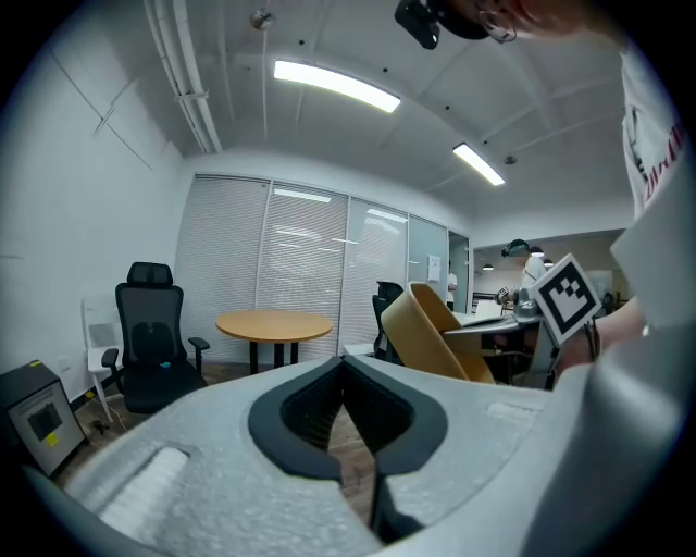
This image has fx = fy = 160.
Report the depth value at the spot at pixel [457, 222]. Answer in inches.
131.0

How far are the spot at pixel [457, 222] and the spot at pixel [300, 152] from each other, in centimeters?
354.4

